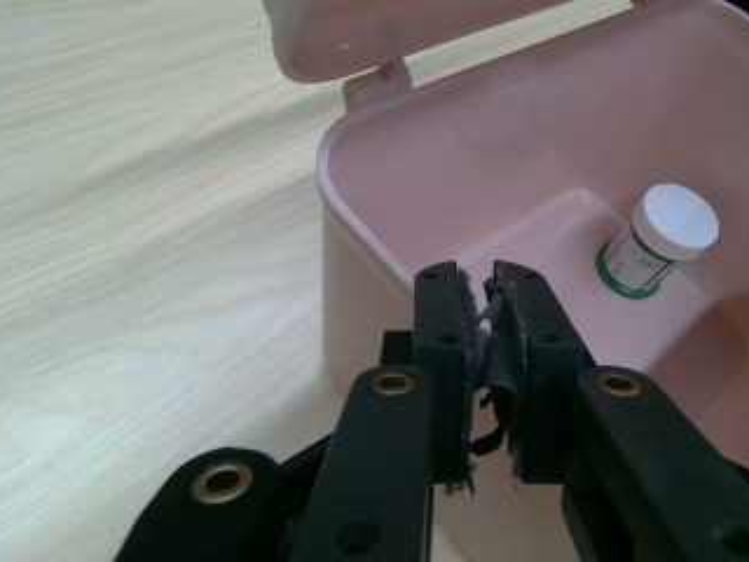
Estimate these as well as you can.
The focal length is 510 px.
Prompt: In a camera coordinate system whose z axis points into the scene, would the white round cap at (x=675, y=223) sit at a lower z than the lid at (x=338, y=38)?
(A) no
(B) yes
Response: (A)

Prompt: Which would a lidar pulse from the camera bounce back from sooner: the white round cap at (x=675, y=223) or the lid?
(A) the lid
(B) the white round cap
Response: (A)

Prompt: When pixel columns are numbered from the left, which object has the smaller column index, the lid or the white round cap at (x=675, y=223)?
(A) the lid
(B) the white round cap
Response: (A)

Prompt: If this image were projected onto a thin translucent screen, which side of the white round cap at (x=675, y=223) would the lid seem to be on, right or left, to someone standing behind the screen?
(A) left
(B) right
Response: (B)

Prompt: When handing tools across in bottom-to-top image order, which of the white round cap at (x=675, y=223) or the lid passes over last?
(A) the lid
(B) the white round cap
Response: (A)

